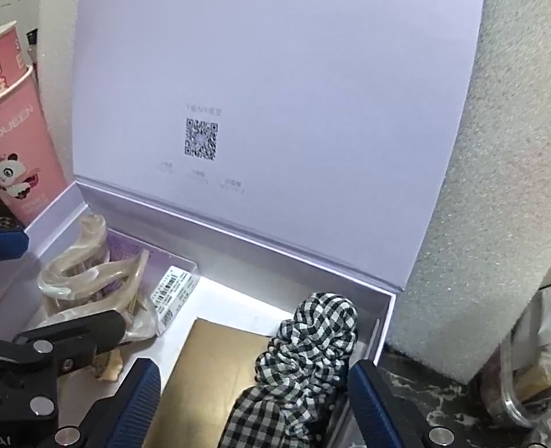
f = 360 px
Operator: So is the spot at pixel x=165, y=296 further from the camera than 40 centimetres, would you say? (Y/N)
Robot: N
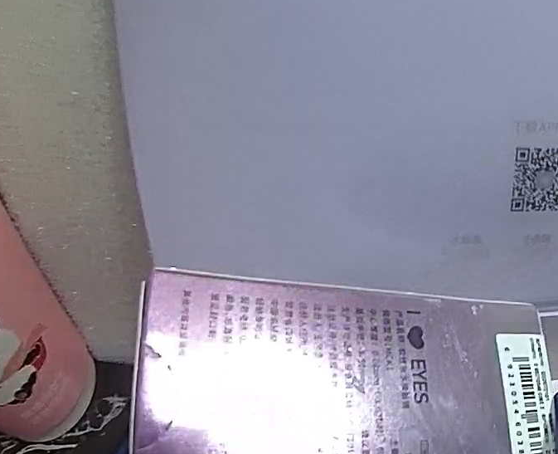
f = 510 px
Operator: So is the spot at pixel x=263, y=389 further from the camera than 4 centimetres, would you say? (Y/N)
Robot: Y
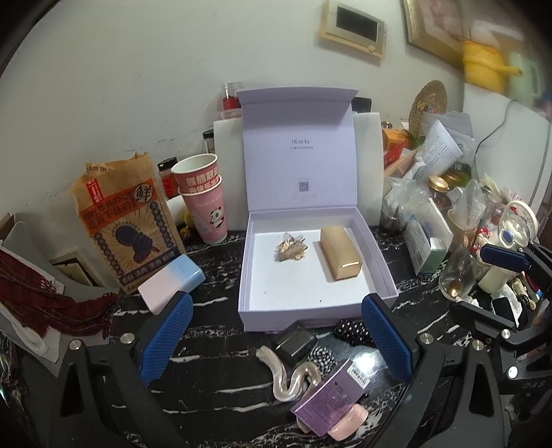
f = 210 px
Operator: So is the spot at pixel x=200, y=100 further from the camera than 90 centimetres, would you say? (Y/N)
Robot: N
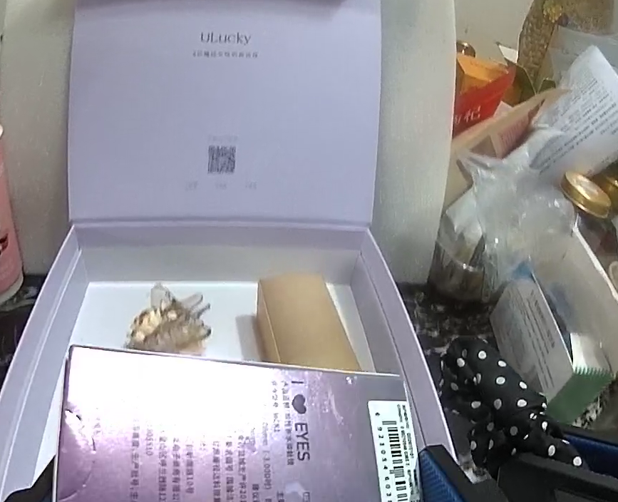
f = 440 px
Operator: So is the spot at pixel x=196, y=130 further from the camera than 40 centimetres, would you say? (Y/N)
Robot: N
